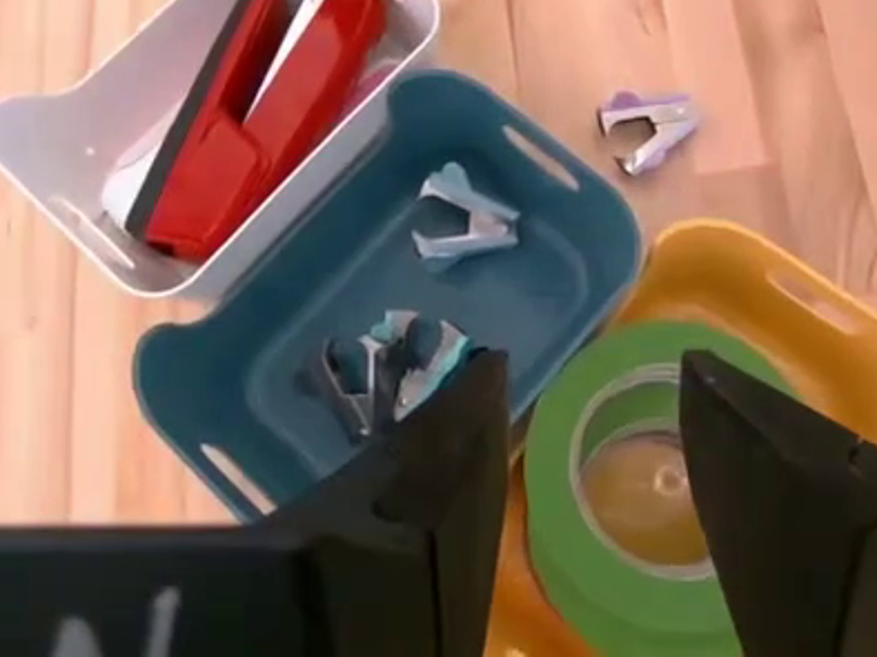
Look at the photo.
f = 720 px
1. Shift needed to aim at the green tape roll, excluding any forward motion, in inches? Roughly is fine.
right by 1 inch, then down by 6 inches
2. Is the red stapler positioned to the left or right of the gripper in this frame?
left
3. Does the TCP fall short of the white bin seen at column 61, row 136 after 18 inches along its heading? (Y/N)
N
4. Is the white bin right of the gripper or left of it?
left
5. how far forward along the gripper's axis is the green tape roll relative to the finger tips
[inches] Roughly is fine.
approx. 4 inches
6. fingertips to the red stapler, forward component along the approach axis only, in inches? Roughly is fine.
approx. 9 inches
